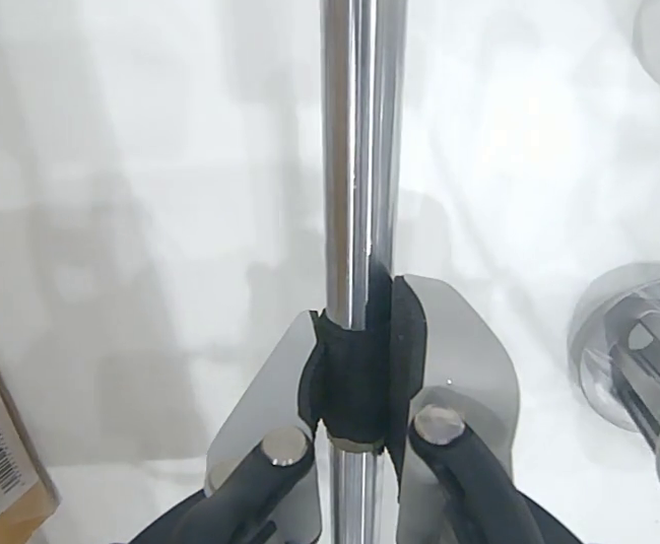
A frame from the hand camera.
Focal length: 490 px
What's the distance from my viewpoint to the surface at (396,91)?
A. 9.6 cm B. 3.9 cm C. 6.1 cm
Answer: A
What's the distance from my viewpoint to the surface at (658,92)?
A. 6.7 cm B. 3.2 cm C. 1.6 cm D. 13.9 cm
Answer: D
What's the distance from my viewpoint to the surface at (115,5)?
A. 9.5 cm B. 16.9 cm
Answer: B
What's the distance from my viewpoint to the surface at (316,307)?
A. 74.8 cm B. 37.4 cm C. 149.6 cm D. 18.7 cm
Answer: D
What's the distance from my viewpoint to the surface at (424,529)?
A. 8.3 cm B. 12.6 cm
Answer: A
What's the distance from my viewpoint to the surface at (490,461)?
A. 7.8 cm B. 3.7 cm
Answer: A
